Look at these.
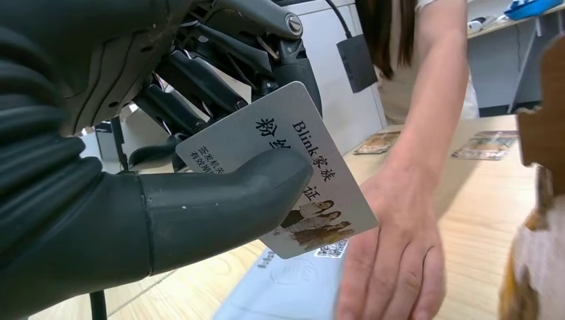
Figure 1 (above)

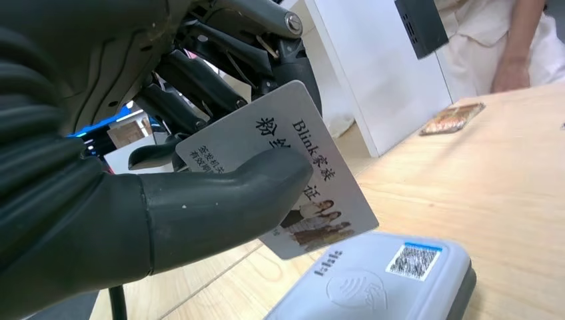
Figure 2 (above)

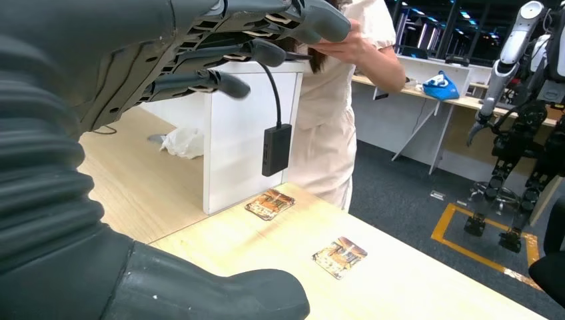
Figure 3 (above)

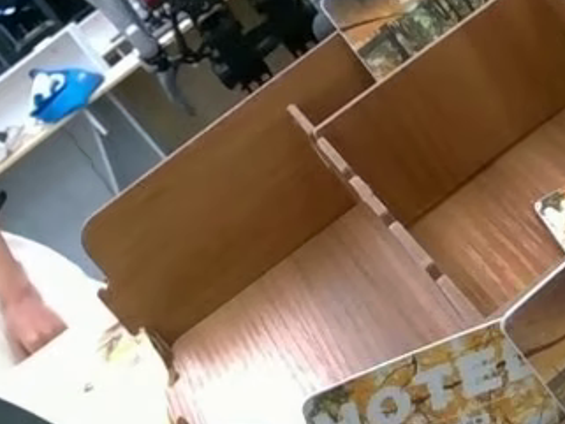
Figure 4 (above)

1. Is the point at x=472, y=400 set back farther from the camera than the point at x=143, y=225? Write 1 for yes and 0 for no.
0
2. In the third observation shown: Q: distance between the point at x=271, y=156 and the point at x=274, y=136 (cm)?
2.9 cm.
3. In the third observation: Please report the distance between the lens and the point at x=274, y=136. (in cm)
38.6 cm.
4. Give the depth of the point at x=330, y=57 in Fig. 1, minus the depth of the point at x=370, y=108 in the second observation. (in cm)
7.5 cm.
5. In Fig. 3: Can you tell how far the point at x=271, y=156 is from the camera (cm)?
39.6 cm.
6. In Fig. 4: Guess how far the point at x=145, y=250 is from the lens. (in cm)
31.2 cm.
